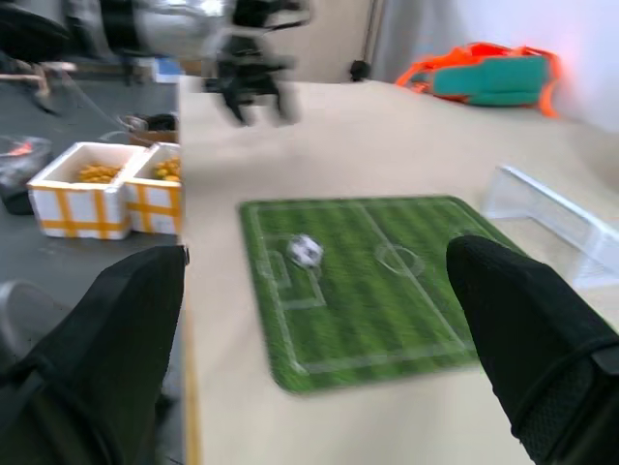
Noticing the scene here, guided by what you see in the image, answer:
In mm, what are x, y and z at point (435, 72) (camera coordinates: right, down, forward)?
(273, -328, 807)

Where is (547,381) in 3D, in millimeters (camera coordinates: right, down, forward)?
(41, 26, 65)

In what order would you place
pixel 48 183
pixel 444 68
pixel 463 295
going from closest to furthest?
pixel 463 295, pixel 444 68, pixel 48 183

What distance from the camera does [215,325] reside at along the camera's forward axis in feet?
0.733

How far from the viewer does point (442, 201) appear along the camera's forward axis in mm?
391

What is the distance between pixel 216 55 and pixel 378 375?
1.031ft

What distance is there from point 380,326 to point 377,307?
17 mm

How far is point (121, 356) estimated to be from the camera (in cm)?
6.4

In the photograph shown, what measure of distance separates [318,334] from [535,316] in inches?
6.58

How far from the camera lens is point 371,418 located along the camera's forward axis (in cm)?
18.4

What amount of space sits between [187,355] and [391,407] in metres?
0.109

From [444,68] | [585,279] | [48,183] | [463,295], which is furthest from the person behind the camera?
[48,183]

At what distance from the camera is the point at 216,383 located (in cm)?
19.1

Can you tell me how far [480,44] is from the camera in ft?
2.674

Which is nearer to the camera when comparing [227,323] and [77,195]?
[227,323]

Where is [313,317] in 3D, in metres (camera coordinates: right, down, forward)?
(0.005, 0.054, 0.236)

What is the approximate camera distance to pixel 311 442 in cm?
17.1

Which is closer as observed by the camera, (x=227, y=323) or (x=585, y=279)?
(x=227, y=323)

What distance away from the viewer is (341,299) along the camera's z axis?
25.1cm

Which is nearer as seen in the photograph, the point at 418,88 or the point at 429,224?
the point at 429,224

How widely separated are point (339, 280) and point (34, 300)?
0.314 metres

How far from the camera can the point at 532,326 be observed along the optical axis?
68 mm

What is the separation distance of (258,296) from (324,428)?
94 mm
